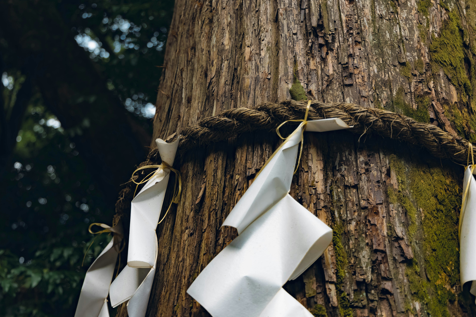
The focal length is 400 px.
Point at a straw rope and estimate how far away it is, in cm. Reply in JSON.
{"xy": [326, 110], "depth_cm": 95.8}
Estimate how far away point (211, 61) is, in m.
1.213
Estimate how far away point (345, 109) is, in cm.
95.7
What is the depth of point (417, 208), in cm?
94.4
